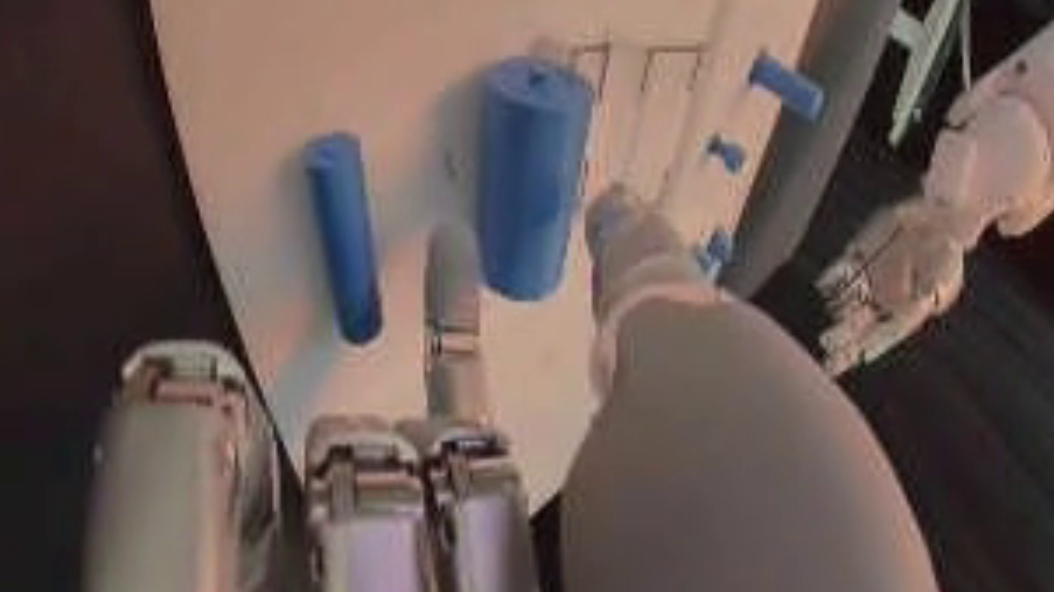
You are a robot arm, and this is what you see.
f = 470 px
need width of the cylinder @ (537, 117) 30 mm.
